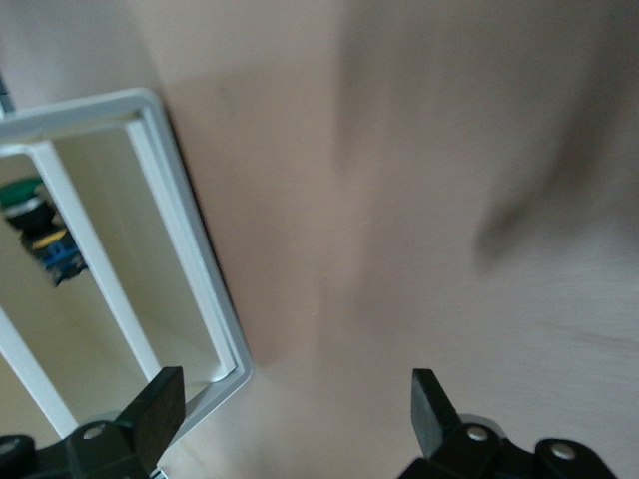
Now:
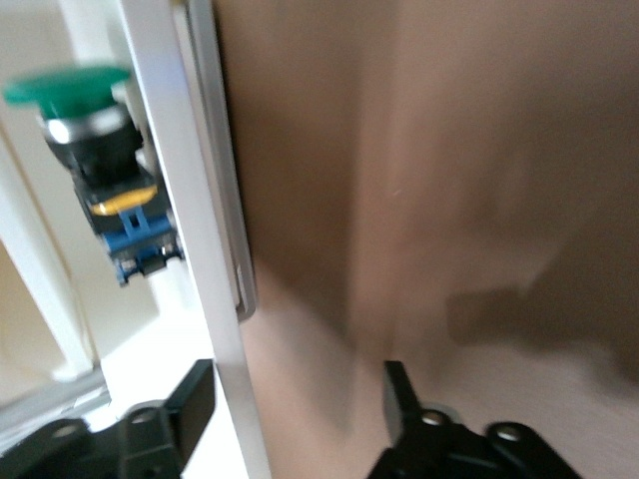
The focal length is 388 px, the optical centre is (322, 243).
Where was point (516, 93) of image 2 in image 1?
[439, 129]
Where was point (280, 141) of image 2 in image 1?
[252, 204]
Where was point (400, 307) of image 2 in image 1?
[393, 312]
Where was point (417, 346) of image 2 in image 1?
[416, 340]
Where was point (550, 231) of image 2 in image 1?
[489, 215]
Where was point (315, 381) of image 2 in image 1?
[328, 413]
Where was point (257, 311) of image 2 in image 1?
[254, 371]
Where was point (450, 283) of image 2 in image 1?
[429, 277]
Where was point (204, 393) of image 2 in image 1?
on the gripper
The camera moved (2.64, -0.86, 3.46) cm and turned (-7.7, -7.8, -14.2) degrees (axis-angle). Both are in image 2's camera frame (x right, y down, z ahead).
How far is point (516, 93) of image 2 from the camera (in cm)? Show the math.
Same point in image 1: (439, 129)
Lens distortion: small
Corrected for the turn = (439, 129) rotated by (7.7, 7.8, 14.2) degrees = (541, 105)
Parallax in x = 541 - 516 = 25 px
Pixels from centre = 541 - 322 = 219 px
Depth = (focal length × move right - pixels from centre × move ahead) / parallax = (388 × 2.64 - 219 × 3.46) / 25 = (1024.32 - 757.74) / 25 = 266.58 / 25 = 10.7 cm
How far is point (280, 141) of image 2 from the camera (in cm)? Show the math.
Same point in image 1: (252, 204)
Lens distortion: small
Corrected for the turn = (252, 204) rotated by (7.7, 7.8, 14.2) degrees = (322, 142)
Parallax in x = 322 - 280 = 42 px
Pixels from centre = 322 - 322 = 0 px
Depth = (focal length × move right - pixels from centre × move ahead) / parallax = (388 × 2.64 - 0 × 3.46) / 42 = (1024.32 - 0) / 42 = 1024.32 / 42 = 24.4 cm
